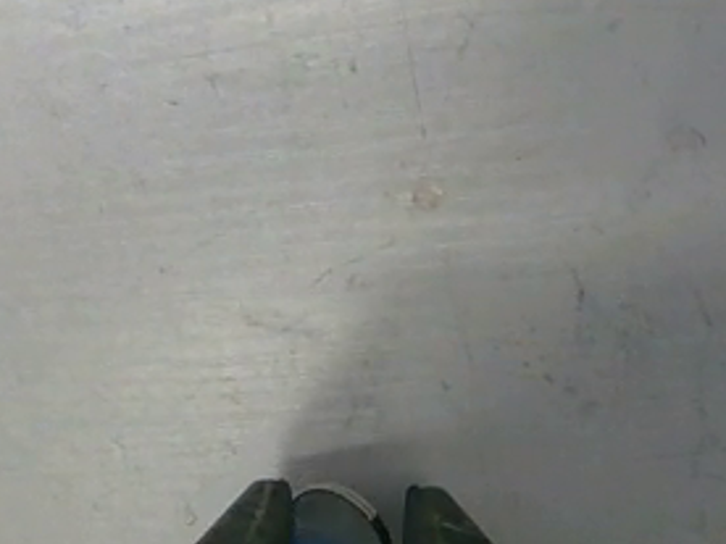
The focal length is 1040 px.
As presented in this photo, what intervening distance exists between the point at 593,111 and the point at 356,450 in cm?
5.7

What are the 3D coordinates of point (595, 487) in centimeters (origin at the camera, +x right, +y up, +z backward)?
(3.2, -3.0, -14.2)

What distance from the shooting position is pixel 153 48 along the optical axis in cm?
13.9

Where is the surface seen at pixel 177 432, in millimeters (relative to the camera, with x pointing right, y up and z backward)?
(-28, -24, -153)

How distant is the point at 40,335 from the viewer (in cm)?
15.4

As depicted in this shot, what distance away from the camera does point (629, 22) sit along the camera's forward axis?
126 millimetres

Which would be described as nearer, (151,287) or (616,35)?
(616,35)

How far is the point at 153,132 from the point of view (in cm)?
14.2

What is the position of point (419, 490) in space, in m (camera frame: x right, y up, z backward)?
(0.008, -0.030, -0.140)

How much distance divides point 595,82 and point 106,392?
0.270 feet

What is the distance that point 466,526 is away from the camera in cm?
12.1

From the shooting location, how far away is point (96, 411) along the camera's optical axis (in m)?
0.155

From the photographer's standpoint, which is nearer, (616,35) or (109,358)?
(616,35)

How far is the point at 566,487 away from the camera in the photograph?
14.3 centimetres

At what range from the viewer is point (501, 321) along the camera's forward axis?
0.139m

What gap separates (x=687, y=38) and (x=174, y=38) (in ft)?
0.211

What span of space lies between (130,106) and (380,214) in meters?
0.037

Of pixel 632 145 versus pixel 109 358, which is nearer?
pixel 632 145

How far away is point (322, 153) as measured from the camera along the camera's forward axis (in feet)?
0.452
